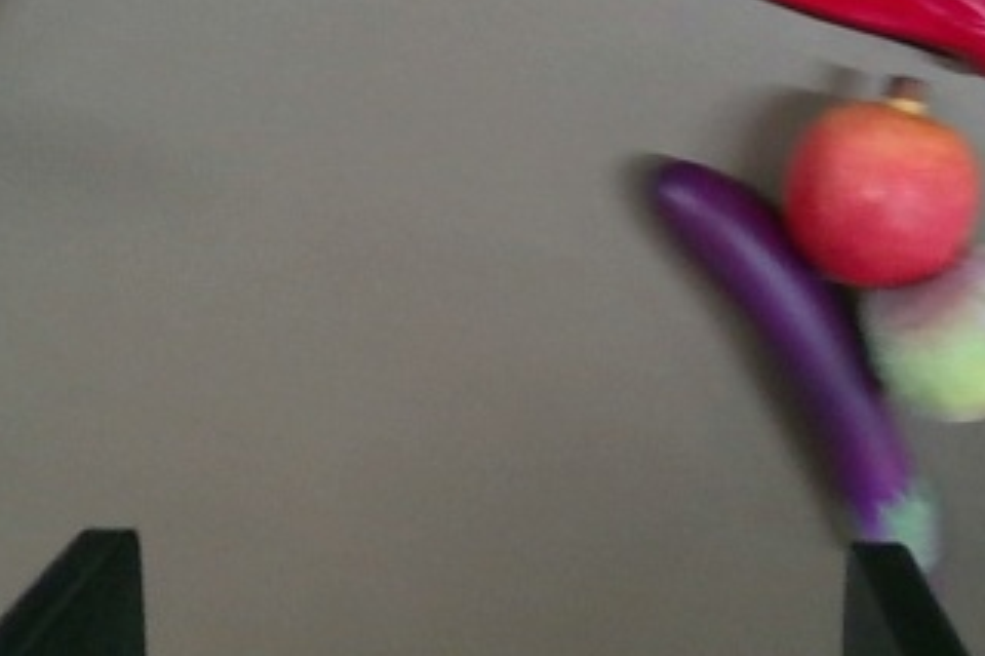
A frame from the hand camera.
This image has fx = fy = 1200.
Laterally, the purple eggplant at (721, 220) lies away from the gripper tips by 2.8 in right.
The up/down move of the end effector in its own frame that lines it up with the purple eggplant is 0.3 in up.
For the fingertips to be even with the purple eggplant, the arm must advance 13.0 in.
